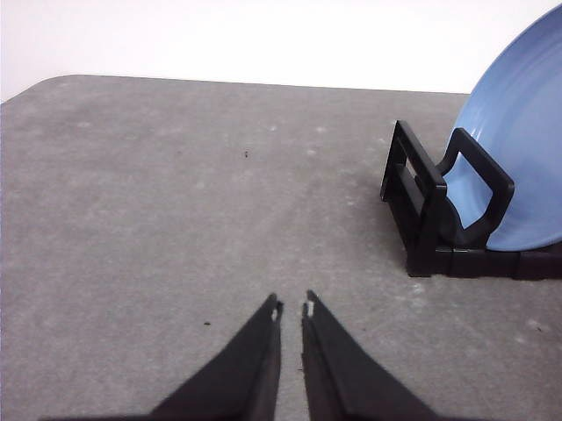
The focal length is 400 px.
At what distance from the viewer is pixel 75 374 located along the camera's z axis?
0.221 m

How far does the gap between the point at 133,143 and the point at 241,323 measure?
309mm

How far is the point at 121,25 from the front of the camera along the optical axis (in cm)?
65.3

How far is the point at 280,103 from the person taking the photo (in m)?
0.626

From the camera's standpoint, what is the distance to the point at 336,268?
0.307m

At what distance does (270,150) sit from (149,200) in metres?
0.164

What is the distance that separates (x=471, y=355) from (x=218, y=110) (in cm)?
46.9

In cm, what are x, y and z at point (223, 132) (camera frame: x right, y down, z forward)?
(-8.9, -10.0, 51.7)

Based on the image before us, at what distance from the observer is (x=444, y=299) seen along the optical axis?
287 mm

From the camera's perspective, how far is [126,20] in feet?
2.128

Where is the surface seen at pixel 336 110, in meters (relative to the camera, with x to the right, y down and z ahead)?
(0.068, -0.152, 0.611)

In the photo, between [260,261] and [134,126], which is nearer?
[260,261]

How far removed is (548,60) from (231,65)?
49.1cm

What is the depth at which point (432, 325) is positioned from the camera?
0.869ft

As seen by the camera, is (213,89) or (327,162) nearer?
(327,162)

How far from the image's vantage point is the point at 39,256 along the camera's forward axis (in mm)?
301

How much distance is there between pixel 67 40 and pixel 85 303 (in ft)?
1.898

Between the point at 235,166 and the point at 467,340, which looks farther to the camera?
the point at 235,166

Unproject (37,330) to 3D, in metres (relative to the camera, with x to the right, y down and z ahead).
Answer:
(-0.156, 0.074, 0.245)

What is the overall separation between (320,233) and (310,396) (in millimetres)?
244

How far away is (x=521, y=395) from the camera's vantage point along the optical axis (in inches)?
8.89

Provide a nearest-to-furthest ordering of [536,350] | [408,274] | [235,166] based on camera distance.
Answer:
[536,350], [408,274], [235,166]

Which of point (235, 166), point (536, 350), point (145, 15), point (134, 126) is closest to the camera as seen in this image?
point (536, 350)
